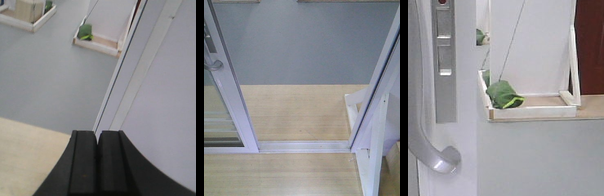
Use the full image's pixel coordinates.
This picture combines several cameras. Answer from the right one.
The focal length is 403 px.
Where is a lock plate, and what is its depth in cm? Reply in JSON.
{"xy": [445, 44], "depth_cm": 46.8}
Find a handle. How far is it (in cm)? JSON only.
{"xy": [410, 113], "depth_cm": 44.9}
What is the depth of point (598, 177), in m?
1.98
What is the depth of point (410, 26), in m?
0.45
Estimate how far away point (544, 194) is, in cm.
183.1
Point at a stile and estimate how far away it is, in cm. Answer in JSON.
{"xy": [464, 154], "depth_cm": 53.0}
